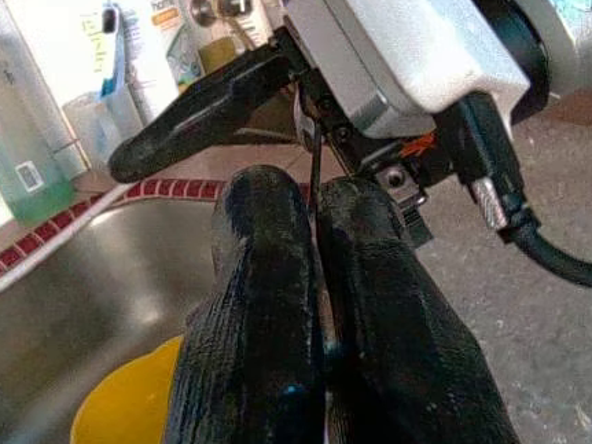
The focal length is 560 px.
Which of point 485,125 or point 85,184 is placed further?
point 85,184

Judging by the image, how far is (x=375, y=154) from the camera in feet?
0.573

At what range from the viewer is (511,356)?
19.1cm

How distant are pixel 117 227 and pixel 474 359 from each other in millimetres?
496

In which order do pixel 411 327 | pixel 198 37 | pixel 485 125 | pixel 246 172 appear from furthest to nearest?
1. pixel 198 37
2. pixel 485 125
3. pixel 246 172
4. pixel 411 327

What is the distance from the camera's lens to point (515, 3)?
170 mm

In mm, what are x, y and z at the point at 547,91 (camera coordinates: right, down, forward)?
(81, -42, 179)

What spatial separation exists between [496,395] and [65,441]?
0.492m

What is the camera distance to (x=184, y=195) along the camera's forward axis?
50.0 centimetres

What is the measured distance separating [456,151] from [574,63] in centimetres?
6.6

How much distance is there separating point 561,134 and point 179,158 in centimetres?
24.0

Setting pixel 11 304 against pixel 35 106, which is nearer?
pixel 11 304

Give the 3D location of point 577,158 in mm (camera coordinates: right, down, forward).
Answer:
(149, -34, 299)

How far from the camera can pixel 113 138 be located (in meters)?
0.559

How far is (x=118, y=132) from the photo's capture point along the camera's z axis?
1.838 ft

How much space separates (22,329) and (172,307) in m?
0.139

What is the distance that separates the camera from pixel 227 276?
72 mm

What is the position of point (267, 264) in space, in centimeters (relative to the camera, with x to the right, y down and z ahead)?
(-0.4, 0.5, 7.0)

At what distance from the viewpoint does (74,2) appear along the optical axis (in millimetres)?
588

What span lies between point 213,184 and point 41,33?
0.267 m

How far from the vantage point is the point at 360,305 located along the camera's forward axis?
69 mm

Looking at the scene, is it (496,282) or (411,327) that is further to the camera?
(496,282)

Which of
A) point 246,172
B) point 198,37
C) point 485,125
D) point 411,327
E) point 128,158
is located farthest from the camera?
point 198,37
